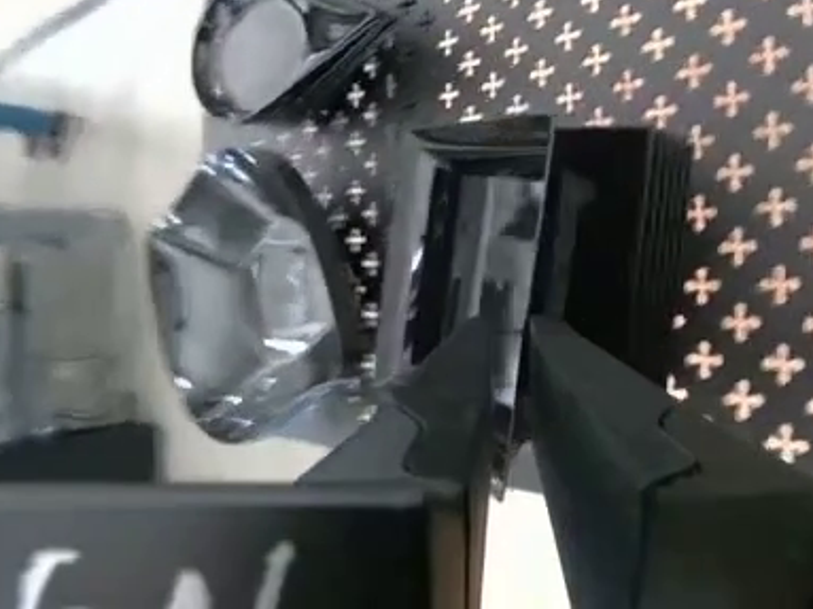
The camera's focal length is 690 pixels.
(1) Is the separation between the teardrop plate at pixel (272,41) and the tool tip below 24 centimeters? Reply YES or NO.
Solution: YES
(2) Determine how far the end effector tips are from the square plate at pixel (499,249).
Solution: Approx. 5.3 centimeters
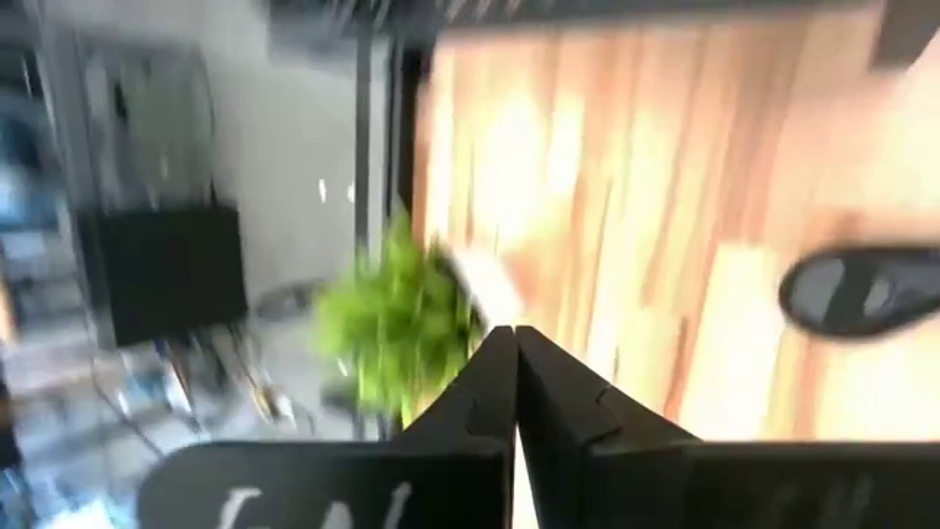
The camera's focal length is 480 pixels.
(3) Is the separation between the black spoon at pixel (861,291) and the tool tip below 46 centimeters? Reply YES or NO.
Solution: YES
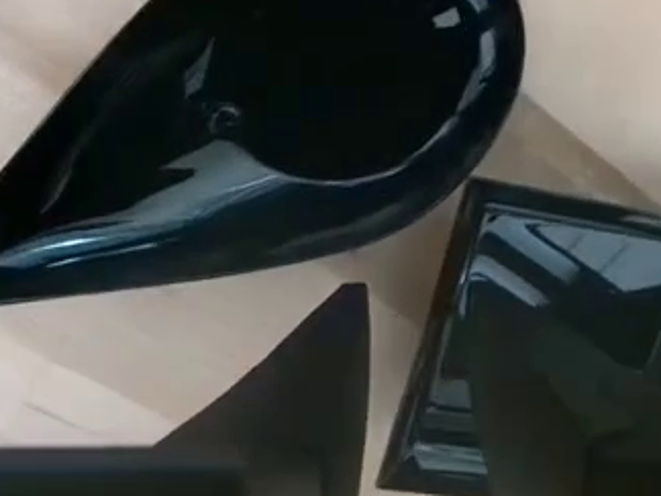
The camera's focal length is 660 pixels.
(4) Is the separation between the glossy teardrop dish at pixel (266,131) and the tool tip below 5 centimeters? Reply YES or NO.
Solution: YES
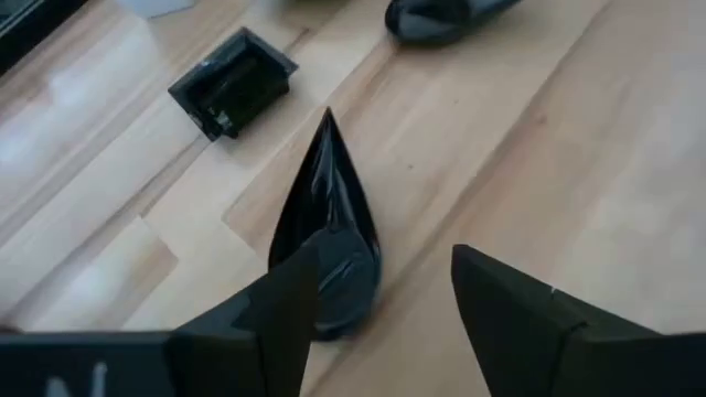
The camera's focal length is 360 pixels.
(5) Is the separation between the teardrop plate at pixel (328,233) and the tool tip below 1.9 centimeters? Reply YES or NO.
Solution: NO
